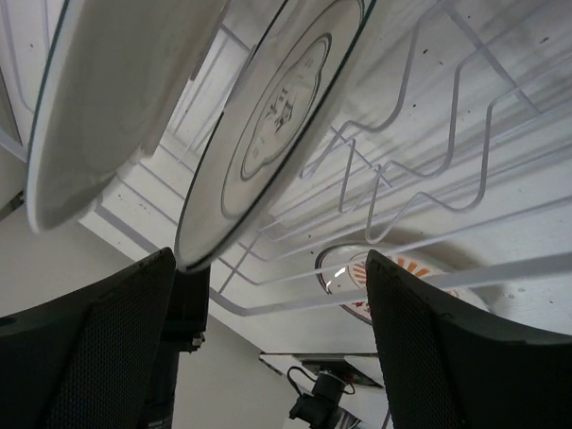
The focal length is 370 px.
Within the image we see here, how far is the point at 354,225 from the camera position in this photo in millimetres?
384

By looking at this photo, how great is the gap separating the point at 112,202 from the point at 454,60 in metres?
0.62

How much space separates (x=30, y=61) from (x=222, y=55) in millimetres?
294

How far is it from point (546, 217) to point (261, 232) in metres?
0.31

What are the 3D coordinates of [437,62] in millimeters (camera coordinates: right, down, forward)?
(91, -92, 223)

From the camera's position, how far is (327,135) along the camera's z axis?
1.014 feet

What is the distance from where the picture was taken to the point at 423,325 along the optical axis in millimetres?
87

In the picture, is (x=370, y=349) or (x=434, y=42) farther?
(x=370, y=349)

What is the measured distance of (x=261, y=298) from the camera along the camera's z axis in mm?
678

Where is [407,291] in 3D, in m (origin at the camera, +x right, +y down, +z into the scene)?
(0.033, 0.021, 0.100)

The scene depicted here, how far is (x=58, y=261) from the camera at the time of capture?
90.7 cm

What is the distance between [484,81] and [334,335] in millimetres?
526

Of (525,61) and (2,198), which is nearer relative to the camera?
(525,61)

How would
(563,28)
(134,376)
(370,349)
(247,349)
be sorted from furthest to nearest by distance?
(247,349), (370,349), (563,28), (134,376)

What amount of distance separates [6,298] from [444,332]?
1025mm

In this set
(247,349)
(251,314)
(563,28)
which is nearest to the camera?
(563,28)

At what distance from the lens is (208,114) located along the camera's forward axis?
356 mm

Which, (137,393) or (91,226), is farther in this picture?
(91,226)

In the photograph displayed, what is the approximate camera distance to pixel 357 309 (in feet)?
1.73

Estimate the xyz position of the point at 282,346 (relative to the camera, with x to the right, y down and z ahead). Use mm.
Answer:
(-9, 312, 873)

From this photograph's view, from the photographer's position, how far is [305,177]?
1.173 feet

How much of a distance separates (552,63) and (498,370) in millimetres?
205

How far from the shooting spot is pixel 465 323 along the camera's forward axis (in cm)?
7.7
